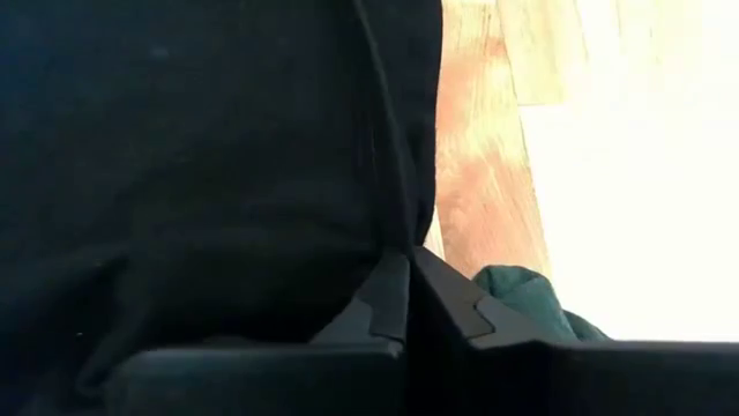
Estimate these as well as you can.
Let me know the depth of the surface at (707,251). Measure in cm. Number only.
18.0
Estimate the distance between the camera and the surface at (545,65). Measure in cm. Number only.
16.4
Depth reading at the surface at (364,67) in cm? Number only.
13.1
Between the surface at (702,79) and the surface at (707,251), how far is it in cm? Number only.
9.1
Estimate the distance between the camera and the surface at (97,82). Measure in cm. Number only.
10.8
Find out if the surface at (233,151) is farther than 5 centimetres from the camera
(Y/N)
Y.
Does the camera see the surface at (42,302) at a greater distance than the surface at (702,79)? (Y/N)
N.
